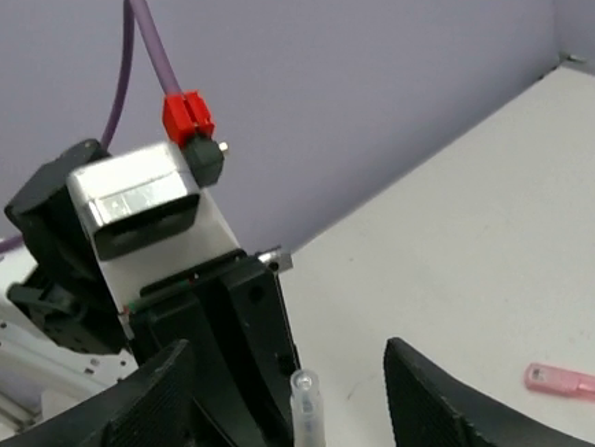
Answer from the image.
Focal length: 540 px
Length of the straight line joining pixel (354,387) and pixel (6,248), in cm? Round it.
39

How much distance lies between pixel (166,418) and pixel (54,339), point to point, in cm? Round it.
28

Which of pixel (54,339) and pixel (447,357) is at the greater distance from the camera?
pixel (447,357)

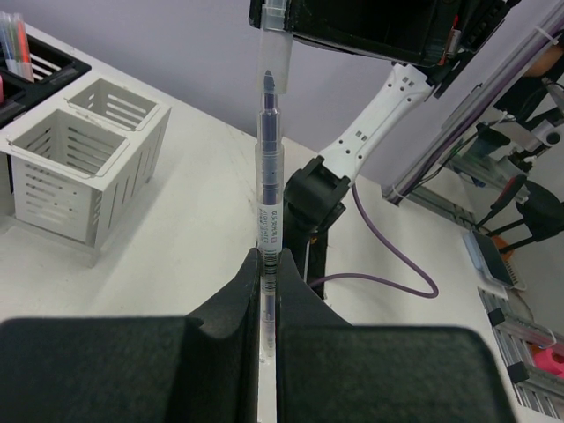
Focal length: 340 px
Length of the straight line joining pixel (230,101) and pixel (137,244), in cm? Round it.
42

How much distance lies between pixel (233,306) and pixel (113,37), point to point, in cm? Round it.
78

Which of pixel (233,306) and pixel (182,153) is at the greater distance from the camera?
pixel (182,153)

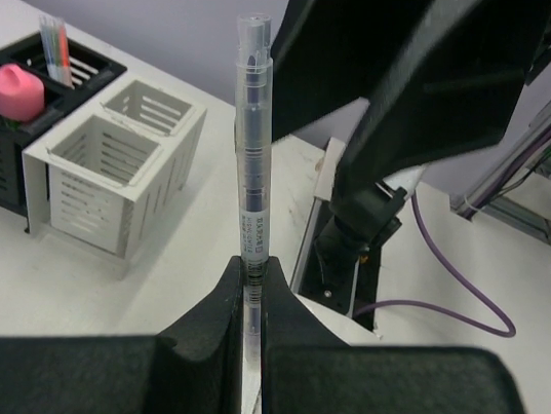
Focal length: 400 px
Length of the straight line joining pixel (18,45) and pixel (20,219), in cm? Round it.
19

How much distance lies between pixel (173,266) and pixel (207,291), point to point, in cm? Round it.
5

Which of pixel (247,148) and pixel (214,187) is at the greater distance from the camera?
pixel (214,187)

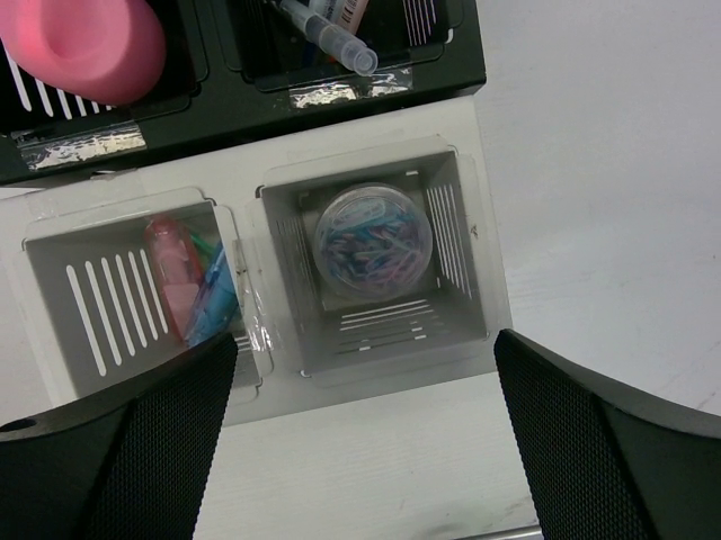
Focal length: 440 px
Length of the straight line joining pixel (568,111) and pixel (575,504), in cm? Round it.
26

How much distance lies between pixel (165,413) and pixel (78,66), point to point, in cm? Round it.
11

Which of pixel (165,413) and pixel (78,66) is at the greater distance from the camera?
pixel (78,66)

